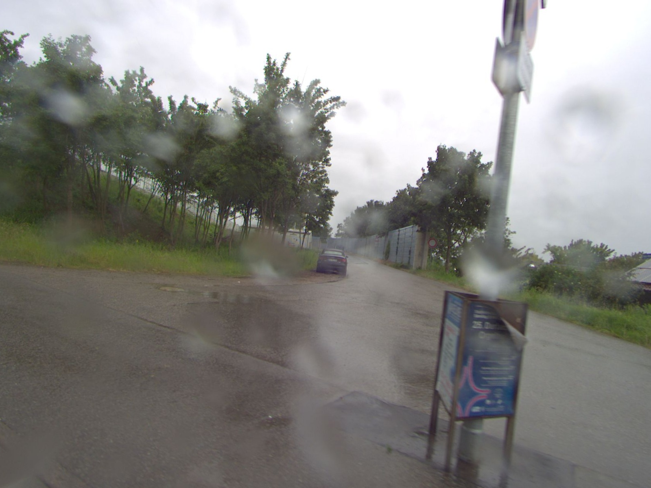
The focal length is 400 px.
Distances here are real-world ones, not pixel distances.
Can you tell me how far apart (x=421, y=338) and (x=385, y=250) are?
49.6 m

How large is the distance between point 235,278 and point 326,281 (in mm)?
4394

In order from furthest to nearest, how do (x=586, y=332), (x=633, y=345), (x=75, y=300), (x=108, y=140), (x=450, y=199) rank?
(x=450, y=199), (x=108, y=140), (x=586, y=332), (x=633, y=345), (x=75, y=300)

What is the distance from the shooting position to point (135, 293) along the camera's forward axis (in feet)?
30.0

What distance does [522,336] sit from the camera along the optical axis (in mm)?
3020

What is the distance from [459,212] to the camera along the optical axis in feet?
103

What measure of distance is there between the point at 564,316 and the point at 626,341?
8.22 feet

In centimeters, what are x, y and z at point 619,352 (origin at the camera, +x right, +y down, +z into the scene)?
(698, 248, 937)

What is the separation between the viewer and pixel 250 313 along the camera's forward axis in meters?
8.31

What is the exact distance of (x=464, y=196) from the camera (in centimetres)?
3051

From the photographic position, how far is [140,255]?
1387cm

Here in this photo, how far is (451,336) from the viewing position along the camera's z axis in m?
8.42

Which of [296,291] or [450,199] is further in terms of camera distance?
[450,199]

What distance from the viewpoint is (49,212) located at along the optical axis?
28.3 metres

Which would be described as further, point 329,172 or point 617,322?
point 329,172

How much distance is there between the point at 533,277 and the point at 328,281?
20302 millimetres

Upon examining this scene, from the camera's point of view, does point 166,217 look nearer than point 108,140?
No

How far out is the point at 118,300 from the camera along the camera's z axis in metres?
7.99

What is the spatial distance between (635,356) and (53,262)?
15.9m

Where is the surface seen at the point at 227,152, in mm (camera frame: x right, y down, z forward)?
(-4294, -3860, 17818)

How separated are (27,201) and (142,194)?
2653 cm

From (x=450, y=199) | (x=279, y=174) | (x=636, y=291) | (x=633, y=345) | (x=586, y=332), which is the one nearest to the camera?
(x=633, y=345)

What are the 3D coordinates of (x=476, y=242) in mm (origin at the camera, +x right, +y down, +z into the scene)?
(21560, -232, 57032)
